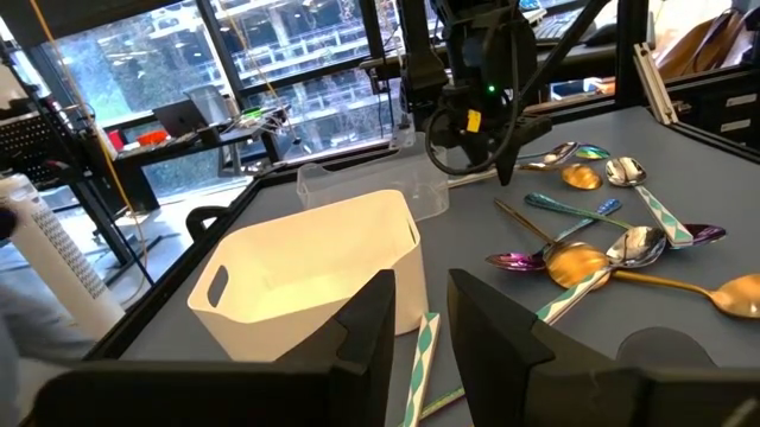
> Quick check: is the teal-and-white patterned handle at (679, 236) on the right side of the gripper? Write 1 for yes and 0 for no.
1
> Does the gripper lie to the right of the gold spoon at (734, 298) in the frame? Write 1 for yes and 0 for no.
0
